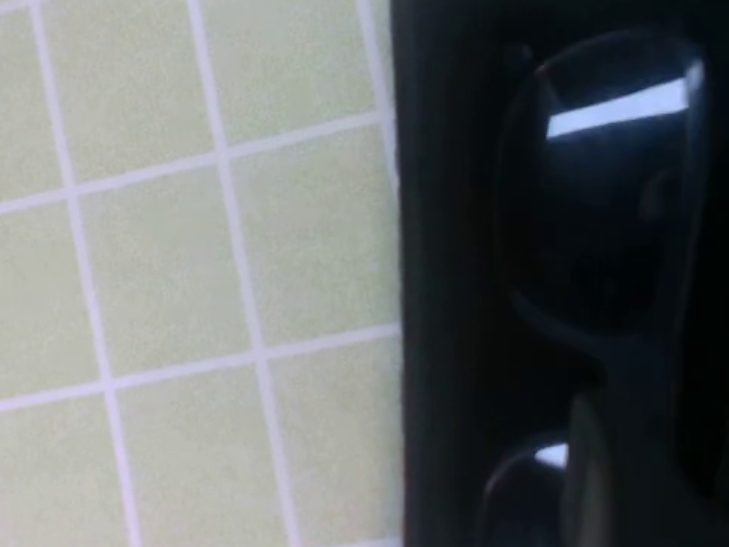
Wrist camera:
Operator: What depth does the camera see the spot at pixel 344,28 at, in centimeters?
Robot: Approximately 21.4 centimeters.
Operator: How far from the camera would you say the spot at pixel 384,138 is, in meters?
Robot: Its depth is about 0.210 meters.
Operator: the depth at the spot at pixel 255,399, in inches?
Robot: I'd estimate 8.5 inches.
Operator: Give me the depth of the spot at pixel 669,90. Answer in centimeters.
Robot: 17.8 centimeters.
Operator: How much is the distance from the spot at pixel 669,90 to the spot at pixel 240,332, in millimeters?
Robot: About 107 millimeters.
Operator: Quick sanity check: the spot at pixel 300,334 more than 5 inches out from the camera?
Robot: yes
